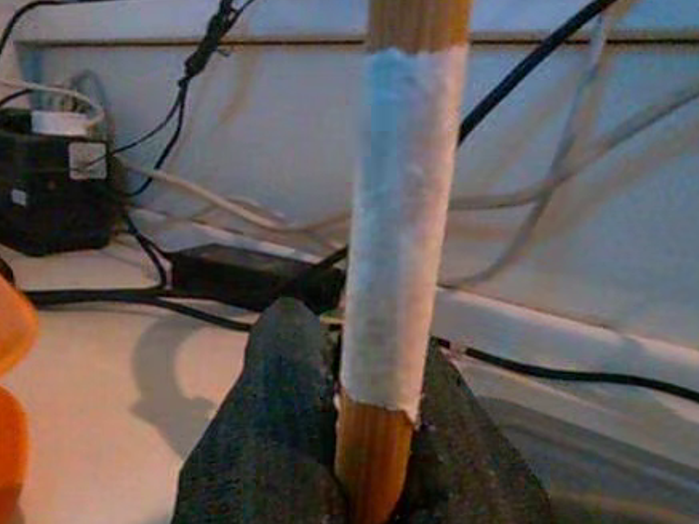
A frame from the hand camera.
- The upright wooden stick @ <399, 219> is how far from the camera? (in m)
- About 0.057 metres
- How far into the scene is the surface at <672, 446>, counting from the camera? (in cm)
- About 33.1 centimetres
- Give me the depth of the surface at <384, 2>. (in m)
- About 0.054 metres
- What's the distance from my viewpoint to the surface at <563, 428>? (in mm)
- About 334 millimetres
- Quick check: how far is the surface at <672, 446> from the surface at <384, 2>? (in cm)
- About 33.8 centimetres
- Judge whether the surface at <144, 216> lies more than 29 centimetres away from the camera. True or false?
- True
